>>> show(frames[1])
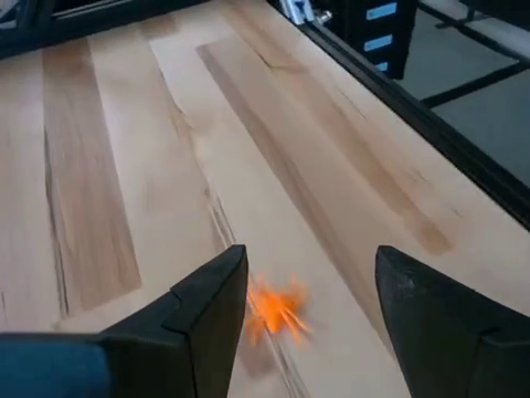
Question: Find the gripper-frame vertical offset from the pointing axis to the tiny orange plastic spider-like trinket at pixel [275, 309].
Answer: You need 1.8 in down.

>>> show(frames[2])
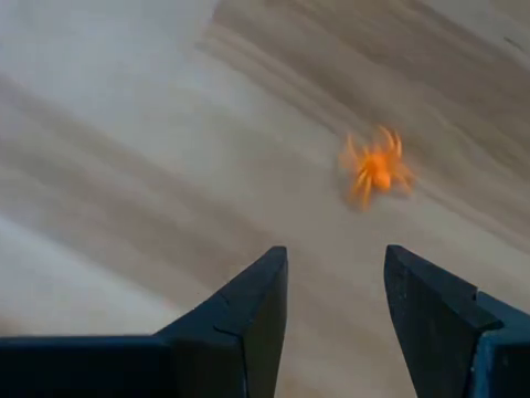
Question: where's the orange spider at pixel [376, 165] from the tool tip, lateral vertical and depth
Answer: Move 0.8 in to the right, 0.6 in up and 2.1 in forward.

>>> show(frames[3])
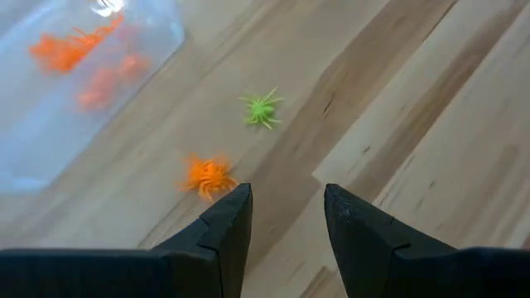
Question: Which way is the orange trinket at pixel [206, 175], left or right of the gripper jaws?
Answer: Left, I think.

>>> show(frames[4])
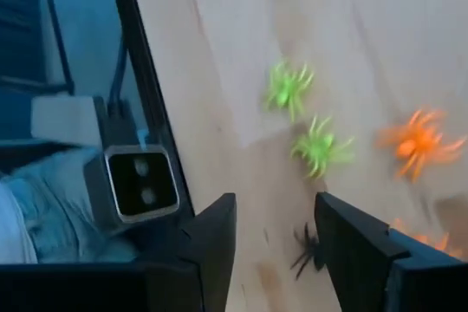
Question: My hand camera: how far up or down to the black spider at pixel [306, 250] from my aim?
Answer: 1.8 in down.

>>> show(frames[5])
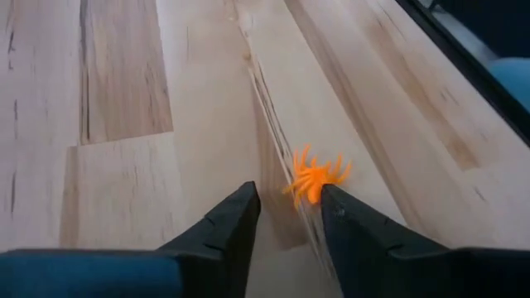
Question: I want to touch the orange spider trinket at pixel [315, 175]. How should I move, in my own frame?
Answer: I'd say 0.3 in to the right, 0.5 in up and 0.3 in back.

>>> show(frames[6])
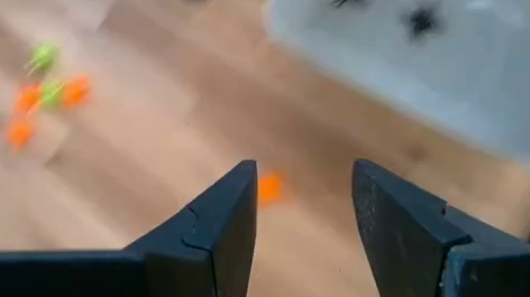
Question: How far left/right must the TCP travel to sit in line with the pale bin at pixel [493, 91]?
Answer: Probably 5.8 in to the right.

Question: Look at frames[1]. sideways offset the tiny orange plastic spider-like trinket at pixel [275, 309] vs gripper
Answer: It comes to 0.5 in to the left.

